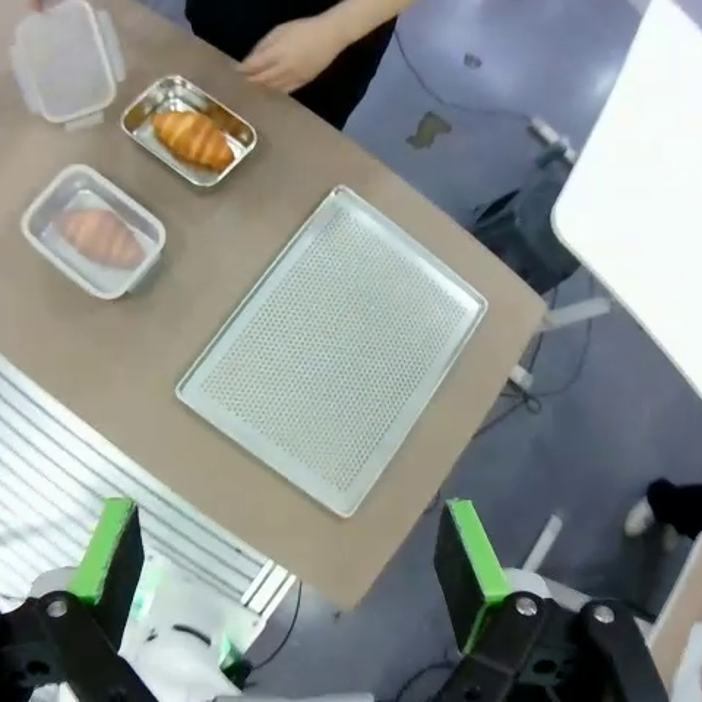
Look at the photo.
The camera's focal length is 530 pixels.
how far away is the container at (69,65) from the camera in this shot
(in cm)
I'd say 66.5 cm.
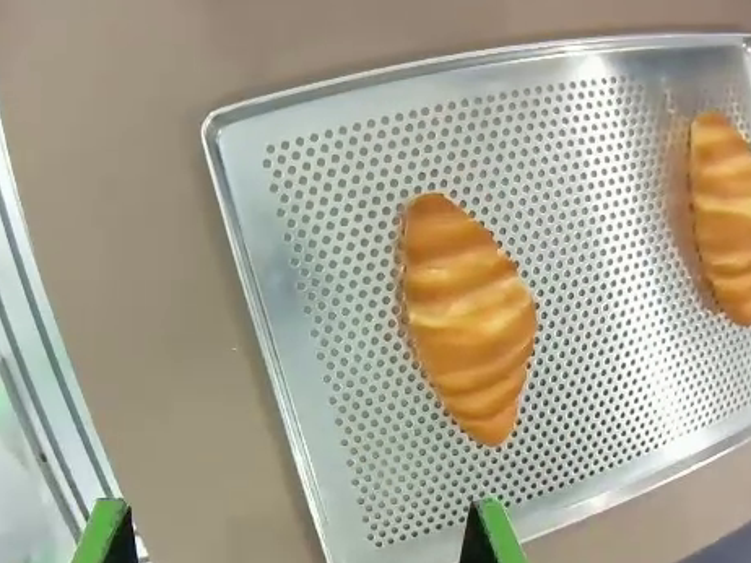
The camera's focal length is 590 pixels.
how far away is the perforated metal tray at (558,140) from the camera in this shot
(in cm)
I'd say 31.3 cm.
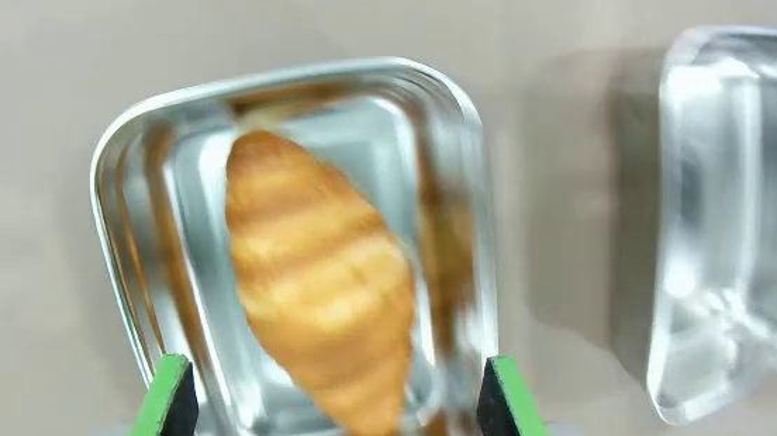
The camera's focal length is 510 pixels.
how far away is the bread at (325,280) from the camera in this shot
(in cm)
I'd say 17.7 cm.
